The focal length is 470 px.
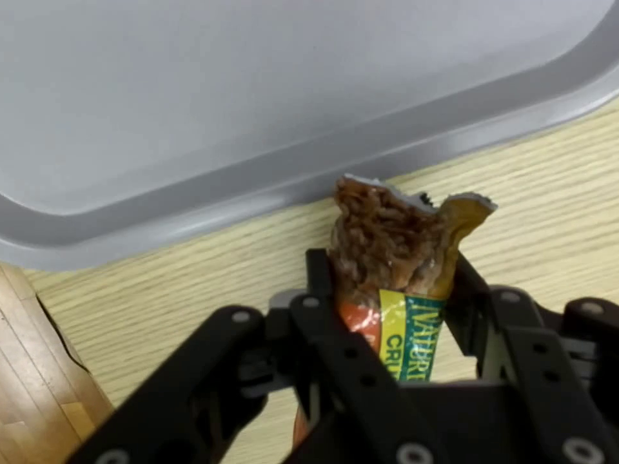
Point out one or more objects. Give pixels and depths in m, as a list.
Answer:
- orange-wrapped bar [389,239]: 0.145 m
- grey tray [241,96]: 0.183 m

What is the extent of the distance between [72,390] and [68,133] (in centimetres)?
123.8

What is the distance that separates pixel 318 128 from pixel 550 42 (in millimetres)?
91

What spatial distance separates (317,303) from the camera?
0.419 feet

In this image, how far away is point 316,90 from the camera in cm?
18.3

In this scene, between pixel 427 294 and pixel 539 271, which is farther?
pixel 539 271

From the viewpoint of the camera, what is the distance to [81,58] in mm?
176

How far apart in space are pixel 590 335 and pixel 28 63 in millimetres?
205

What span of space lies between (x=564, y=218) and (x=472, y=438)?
15.3 cm

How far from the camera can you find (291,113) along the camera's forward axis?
187 millimetres

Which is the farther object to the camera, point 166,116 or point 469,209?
point 166,116

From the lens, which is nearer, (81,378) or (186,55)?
(186,55)

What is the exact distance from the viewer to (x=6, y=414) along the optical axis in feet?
4.07

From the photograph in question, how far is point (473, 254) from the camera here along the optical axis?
0.705ft

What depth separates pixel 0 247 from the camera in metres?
0.19

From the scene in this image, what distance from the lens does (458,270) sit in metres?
0.15

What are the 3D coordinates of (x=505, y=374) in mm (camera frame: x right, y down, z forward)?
(41, 30, 100)

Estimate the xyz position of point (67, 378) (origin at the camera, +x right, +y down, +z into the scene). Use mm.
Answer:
(-624, 378, 1199)
